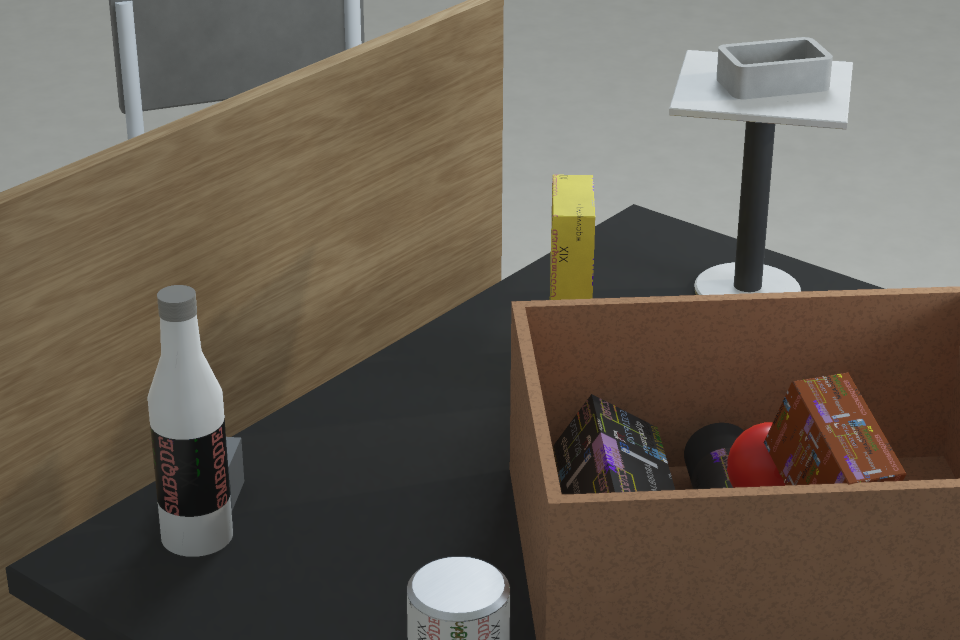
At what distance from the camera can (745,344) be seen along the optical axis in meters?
1.634

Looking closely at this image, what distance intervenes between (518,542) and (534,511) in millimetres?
141

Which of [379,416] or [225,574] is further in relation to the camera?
[379,416]

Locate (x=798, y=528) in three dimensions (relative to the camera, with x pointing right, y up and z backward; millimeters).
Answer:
(230, -150, -1374)

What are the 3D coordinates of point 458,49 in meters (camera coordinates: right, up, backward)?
(-0.024, 0.306, -2.154)

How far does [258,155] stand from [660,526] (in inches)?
29.65

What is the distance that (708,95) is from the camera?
1.844 m

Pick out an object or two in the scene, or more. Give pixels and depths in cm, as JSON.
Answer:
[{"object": "box", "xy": [829, 436], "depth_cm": 139.5}, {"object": "tray", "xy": [774, 68], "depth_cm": 182.7}]

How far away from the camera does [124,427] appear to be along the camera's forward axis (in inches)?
75.51

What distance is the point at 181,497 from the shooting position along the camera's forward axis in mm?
1549

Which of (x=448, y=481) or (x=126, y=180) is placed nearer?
(x=448, y=481)

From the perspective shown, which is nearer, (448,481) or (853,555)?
(853,555)

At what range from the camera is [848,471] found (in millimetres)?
1376

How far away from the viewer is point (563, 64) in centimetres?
503.8

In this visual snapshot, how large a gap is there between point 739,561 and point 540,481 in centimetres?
15.6

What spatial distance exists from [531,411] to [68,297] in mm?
558

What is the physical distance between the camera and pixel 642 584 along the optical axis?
4.554 feet

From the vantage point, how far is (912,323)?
163.6cm
